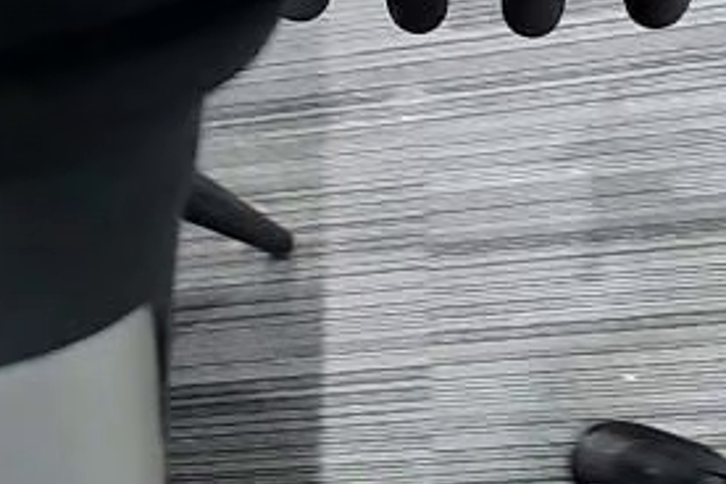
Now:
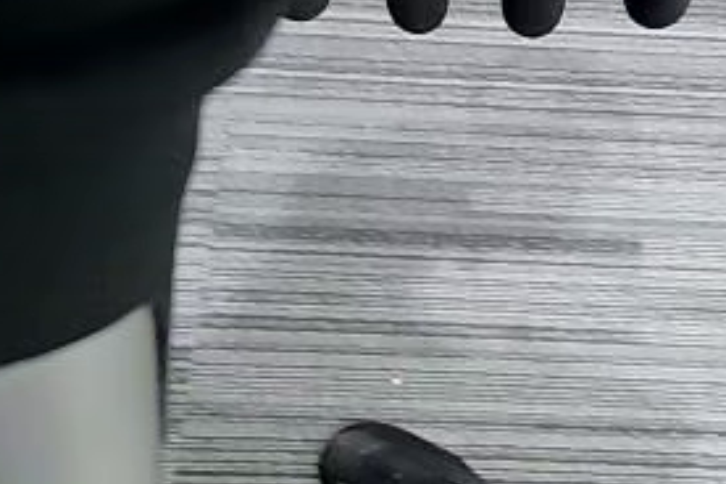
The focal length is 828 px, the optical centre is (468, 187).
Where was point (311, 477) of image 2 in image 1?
[564, 480]
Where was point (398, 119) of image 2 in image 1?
[586, 120]
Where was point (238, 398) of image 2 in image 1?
[478, 411]
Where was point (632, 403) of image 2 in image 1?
out of view
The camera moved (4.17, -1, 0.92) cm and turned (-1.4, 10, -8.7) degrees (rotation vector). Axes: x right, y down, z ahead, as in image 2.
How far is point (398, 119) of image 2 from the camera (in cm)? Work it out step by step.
Match in image 1: (586, 120)
Lens distortion: small
Corrected for the turn = (586, 120) rotated by (1.4, -10, 8.7) degrees = (452, 108)
Disparity in x = 452 - 398 = 54 px
Pixels from centre = 452 - 468 = -16 px
Depth = (focal length * move right - pixels from centre * move ahead) / disparity = (828 * 4.17 - (-16) * 0.92) / 54 = (3452.76 - (-14.72)) / 54 = 3467.48 / 54 = 64.2 cm
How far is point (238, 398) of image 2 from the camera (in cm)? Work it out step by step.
Match in image 1: (478, 411)
Lens distortion: small
Corrected for the turn = (478, 411) rotated by (1.4, -10, 8.7) degrees = (300, 381)
Disparity in x = 300 - 238 = 62 px
Pixels from centre = 300 - 468 = -168 px
Depth = (focal length * move right - pixels from centre * move ahead) / disparity = (828 * 4.17 - (-168) * 0.92) / 62 = (3452.76 - (-154.56)) / 62 = 3607.32 / 62 = 58.2 cm
